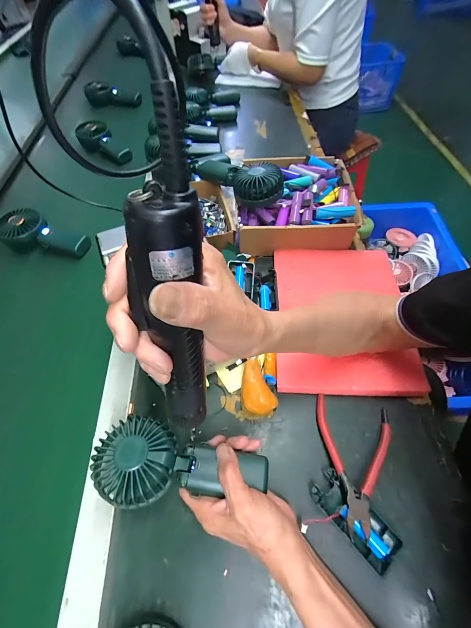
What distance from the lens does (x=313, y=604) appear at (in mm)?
239

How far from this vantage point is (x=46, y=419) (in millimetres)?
498

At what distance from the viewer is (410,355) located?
1.213ft

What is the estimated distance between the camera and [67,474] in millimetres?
479

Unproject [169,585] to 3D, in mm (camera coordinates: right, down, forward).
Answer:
(-67, 274, 281)

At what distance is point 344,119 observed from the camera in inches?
37.70

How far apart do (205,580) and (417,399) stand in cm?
32.7

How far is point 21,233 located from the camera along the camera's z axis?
0.528m

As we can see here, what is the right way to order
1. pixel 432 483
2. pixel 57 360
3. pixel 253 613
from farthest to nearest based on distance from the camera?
pixel 57 360 > pixel 432 483 > pixel 253 613

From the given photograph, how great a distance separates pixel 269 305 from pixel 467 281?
9.45 inches

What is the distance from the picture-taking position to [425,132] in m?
1.576

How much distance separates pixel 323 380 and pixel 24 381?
0.510m

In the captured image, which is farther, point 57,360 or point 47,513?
point 57,360

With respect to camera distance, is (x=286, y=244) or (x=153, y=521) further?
(x=286, y=244)

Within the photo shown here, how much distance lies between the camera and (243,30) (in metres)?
0.821

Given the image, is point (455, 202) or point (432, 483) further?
point (455, 202)

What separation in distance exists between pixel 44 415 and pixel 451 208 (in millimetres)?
1994

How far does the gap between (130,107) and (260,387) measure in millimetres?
982

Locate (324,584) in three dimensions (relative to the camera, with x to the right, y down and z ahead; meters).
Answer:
(0.080, 0.243, 0.251)

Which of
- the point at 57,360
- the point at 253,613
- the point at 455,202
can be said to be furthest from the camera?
the point at 455,202

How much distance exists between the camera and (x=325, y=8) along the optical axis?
2.276ft

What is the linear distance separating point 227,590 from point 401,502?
0.210 metres

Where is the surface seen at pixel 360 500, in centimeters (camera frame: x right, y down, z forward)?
(13.3, 19.8, 29.7)
